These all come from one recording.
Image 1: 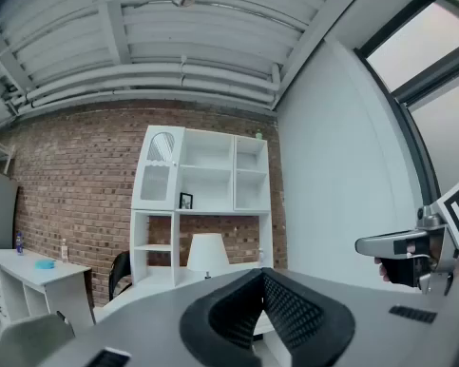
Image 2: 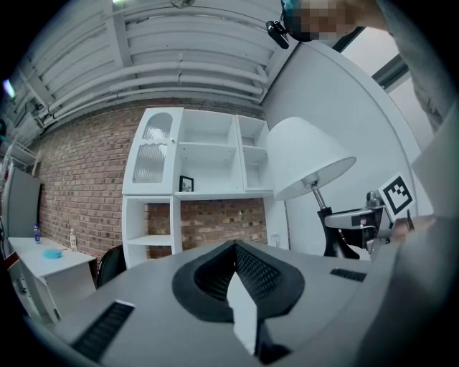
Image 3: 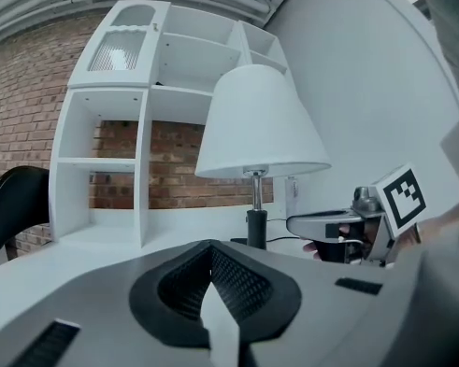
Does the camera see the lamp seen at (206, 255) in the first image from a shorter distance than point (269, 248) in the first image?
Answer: yes
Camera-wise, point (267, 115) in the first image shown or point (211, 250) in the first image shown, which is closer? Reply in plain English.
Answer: Between point (211, 250) in the first image shown and point (267, 115) in the first image shown, the nearer to the camera turns out to be point (211, 250) in the first image shown.
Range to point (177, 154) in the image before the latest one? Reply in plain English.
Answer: The distance from the camera to point (177, 154) in the image before the latest one is 637 mm.
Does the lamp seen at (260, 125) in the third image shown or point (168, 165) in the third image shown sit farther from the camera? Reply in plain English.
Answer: Between point (168, 165) in the third image shown and the lamp seen at (260, 125) in the third image shown, the one that lies farther from the camera is point (168, 165) in the third image shown.
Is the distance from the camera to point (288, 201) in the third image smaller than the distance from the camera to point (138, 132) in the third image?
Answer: no
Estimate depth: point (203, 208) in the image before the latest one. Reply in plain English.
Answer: Point (203, 208) in the image before the latest one is at a depth of 845 mm.
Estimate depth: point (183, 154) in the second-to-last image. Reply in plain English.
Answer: Point (183, 154) in the second-to-last image sits 716 mm from the camera.
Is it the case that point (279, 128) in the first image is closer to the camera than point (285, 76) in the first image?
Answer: no
